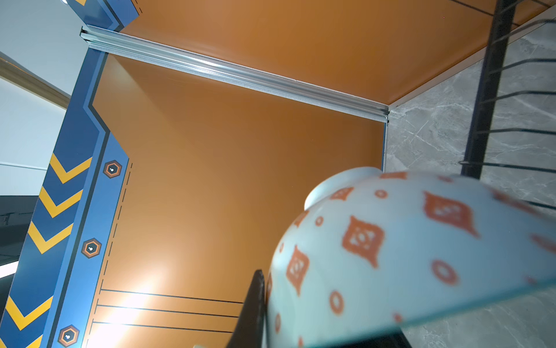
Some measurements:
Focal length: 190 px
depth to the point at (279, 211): 60 cm
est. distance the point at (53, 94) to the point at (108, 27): 155 cm
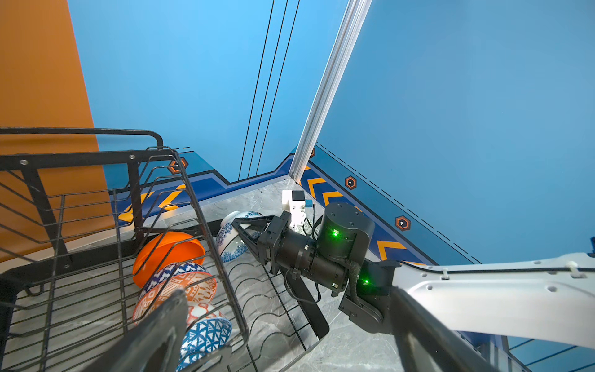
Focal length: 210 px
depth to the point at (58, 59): 28 cm
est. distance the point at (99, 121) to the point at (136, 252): 22 cm
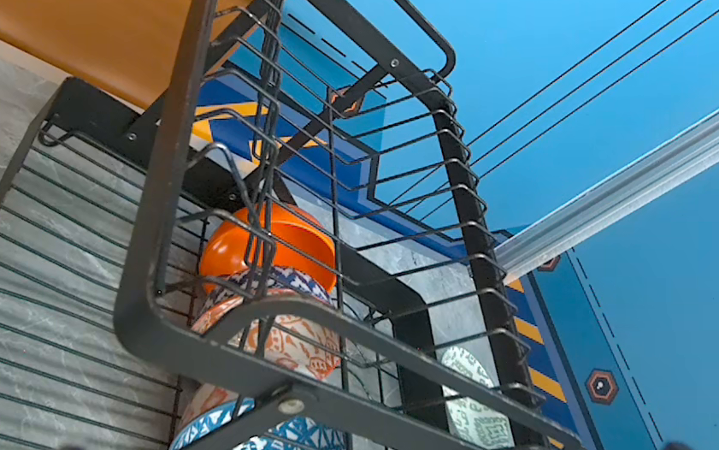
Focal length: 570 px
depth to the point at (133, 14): 50 cm
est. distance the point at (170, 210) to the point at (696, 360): 78 cm
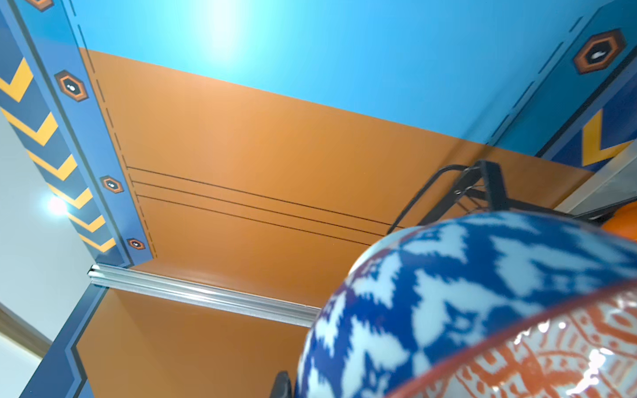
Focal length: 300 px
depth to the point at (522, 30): 36 cm
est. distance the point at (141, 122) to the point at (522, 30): 54 cm
